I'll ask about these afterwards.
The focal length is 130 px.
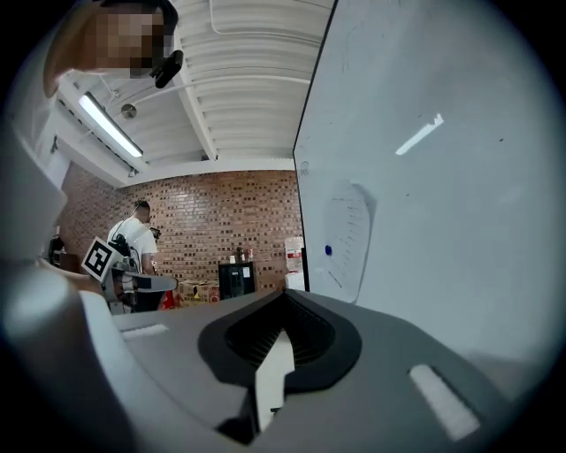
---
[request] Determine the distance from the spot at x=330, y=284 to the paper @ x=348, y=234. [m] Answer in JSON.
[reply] {"value_m": 0.19}
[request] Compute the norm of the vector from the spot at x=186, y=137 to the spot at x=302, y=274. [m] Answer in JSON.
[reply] {"value_m": 2.47}
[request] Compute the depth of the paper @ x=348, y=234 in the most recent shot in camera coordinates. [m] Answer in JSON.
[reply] {"value_m": 0.28}
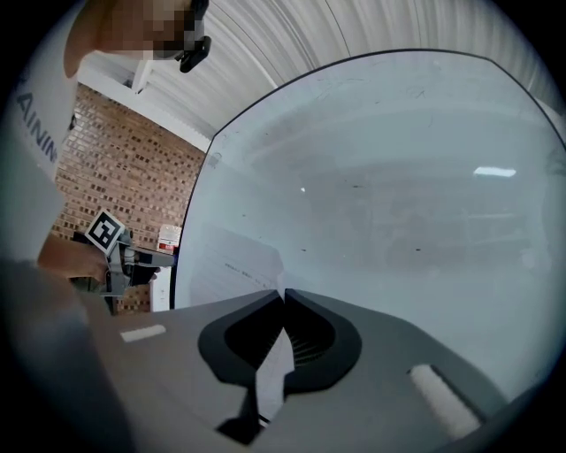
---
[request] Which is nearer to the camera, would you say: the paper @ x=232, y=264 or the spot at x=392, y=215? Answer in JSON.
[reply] {"value": "spot at x=392, y=215"}
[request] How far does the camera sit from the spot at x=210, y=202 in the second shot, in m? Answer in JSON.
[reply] {"value_m": 0.35}
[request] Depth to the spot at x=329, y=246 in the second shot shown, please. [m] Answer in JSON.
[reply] {"value_m": 0.14}
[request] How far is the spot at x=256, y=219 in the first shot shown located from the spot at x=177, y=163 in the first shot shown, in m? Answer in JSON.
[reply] {"value_m": 1.85}
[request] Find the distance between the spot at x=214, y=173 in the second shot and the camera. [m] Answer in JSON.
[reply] {"value_m": 0.38}
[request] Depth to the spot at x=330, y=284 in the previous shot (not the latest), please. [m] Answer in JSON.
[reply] {"value_m": 0.38}
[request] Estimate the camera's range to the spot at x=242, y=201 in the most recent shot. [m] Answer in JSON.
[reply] {"value_m": 0.26}
